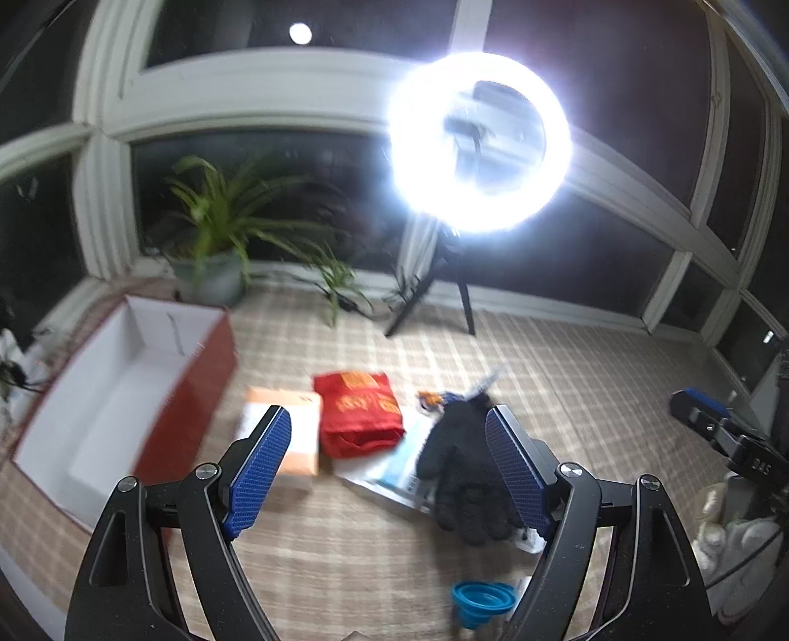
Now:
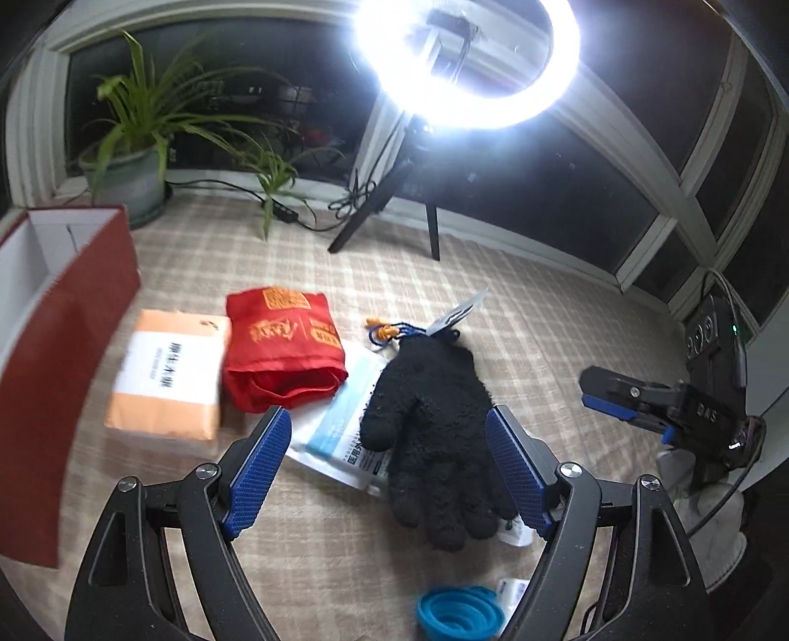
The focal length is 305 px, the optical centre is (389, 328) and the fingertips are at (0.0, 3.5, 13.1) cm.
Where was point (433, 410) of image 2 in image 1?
[466, 454]
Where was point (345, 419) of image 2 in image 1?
[405, 462]
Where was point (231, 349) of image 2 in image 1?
[324, 416]
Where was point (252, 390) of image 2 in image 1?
[340, 443]
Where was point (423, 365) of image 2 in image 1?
[460, 423]
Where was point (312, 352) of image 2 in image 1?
[381, 417]
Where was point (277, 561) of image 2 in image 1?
[354, 558]
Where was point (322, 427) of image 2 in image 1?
[389, 468]
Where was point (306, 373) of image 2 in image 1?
[378, 432]
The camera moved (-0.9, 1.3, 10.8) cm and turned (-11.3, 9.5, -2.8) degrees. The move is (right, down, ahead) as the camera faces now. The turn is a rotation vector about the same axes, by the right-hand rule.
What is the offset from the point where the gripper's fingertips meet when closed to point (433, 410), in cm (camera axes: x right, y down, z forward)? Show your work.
Same point in image 1: (466, 454)
Lens distortion: too large to triangulate
Depth by eye ≈ 22.2 cm
Right of the camera ≈ 3.3 cm
Down from the camera ≈ 6.2 cm
Offset = (right, down, depth) - fingertips = (3.3, 6.2, 22.2) - (0.0, 3.5, 13.1) = (3.3, 2.7, 9.1) cm
Between the fingers? no
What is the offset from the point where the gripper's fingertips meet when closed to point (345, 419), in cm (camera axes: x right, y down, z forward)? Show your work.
Same point in image 1: (405, 462)
Lens distortion: too large to triangulate
Depth by eye ≈ 22.5 cm
Right of the camera ≈ -3.4 cm
Down from the camera ≈ 7.0 cm
Offset = (right, down, depth) - fingertips = (-3.4, 7.0, 22.5) - (0.0, 3.5, 13.1) = (-3.4, 3.5, 9.4) cm
Between the fingers? no
